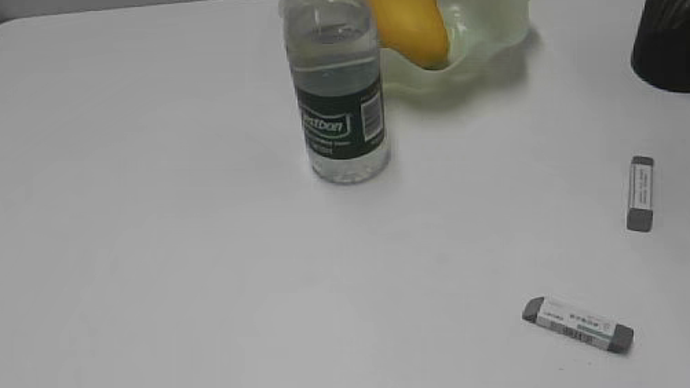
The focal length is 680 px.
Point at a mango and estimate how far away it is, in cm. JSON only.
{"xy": [408, 15], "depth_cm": 54.5}
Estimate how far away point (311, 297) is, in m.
0.427
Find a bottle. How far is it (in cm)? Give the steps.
Location: (331, 36)
Endpoints: (294, 87), (379, 76)
Apparent size = sqrt((379 - 294)^2 + (87 - 76)^2) = 86 px
True size: about 5.5 cm
Depth = focal length * true size / apparent size = 680 * 5.5 / 86 = 43.5 cm
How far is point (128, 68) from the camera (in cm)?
58.4
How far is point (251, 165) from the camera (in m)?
0.505
